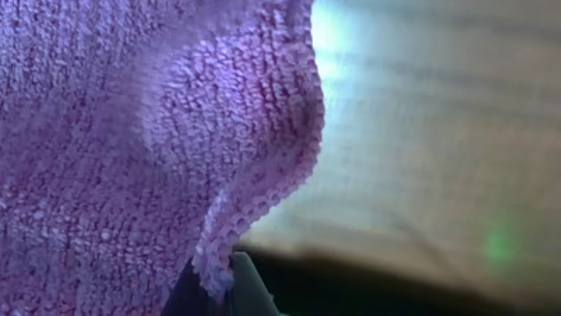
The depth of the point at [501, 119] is 15 cm.
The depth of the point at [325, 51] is 15 cm.
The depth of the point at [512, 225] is 18 cm.
